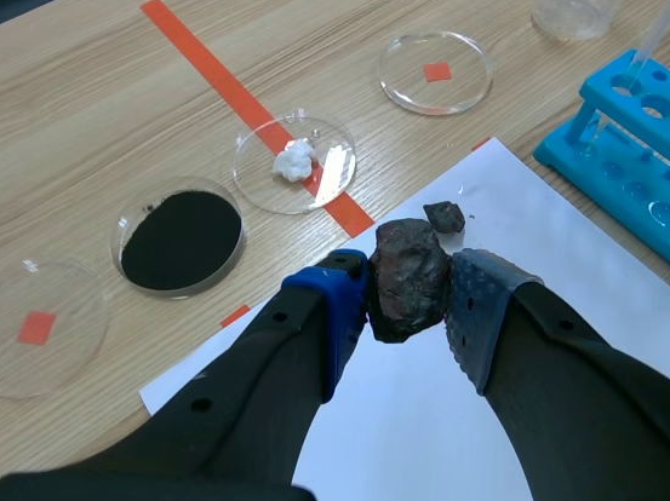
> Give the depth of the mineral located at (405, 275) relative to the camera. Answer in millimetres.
~138 millimetres
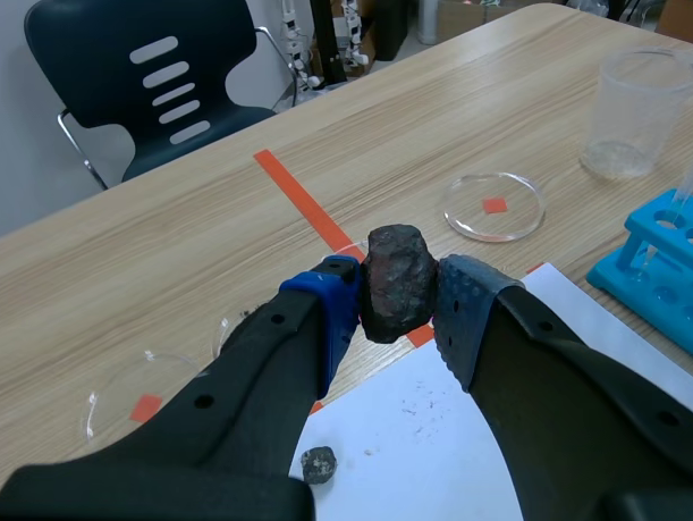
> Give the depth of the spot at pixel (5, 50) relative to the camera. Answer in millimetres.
~1121 millimetres
